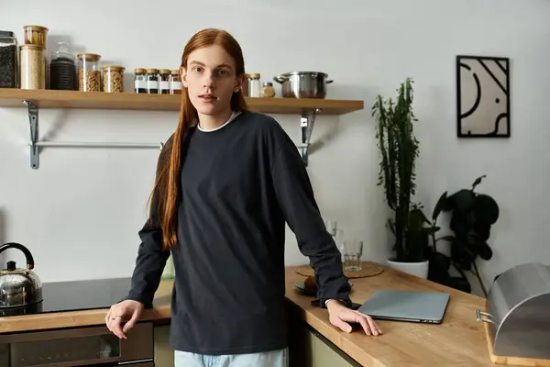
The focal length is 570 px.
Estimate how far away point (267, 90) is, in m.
2.129
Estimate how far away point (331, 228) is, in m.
2.221
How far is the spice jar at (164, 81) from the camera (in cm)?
205.1
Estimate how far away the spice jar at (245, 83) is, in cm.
213.3
